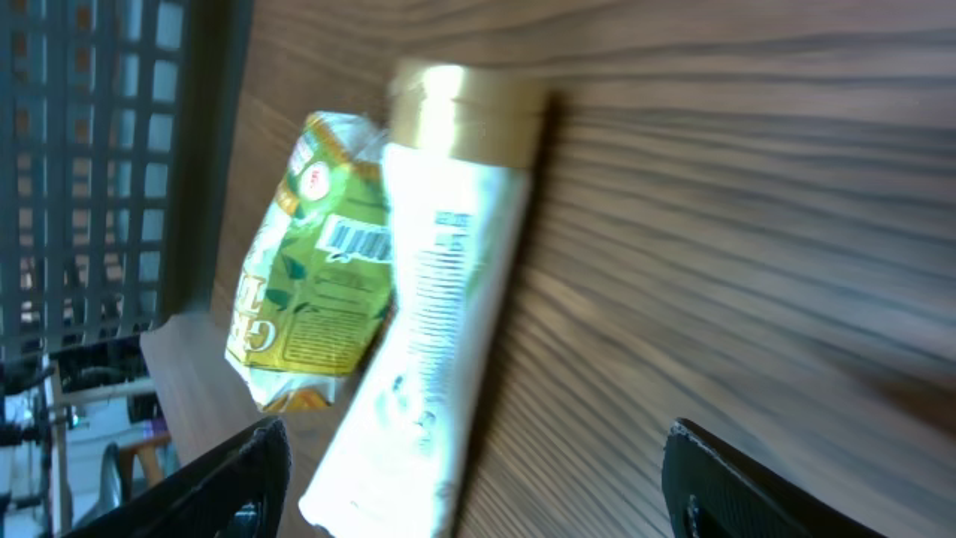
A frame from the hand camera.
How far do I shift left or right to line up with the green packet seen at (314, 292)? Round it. Roughly 0.07 meters to the left.
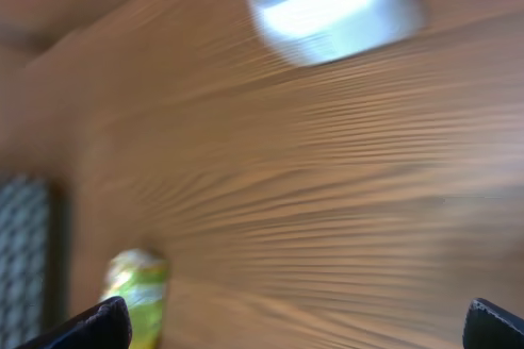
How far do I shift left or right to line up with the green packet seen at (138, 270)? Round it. Roughly 0.18 meters to the left.
